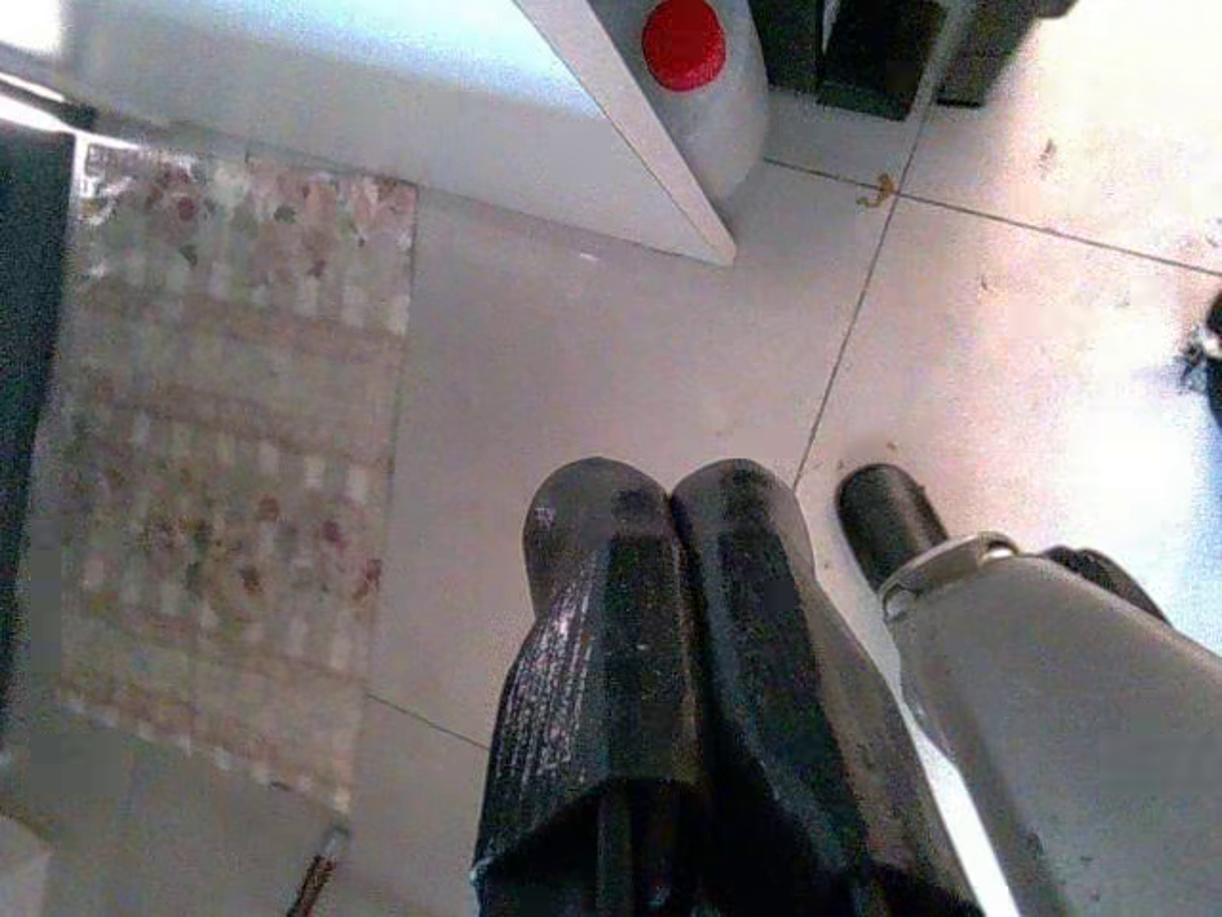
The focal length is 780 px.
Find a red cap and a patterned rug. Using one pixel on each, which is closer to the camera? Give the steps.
Red cap: pixel (684, 39), depth ≈ 37.4 cm
Patterned rug: pixel (235, 339), depth ≈ 75.5 cm
Comparison: 37.4 < 75.5
Answer: red cap
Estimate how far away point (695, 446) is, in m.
0.646
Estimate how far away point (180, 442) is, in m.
0.788
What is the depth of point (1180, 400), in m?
0.555
